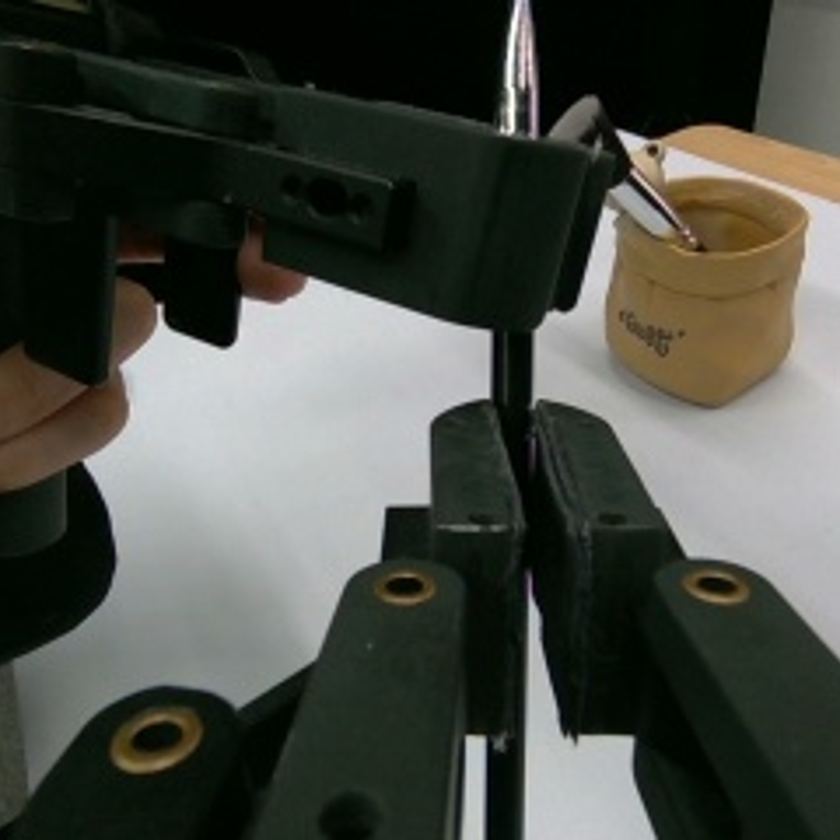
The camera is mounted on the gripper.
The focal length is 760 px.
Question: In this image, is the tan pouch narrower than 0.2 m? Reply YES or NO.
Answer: YES

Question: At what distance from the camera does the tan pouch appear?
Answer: roughly 0.308 m

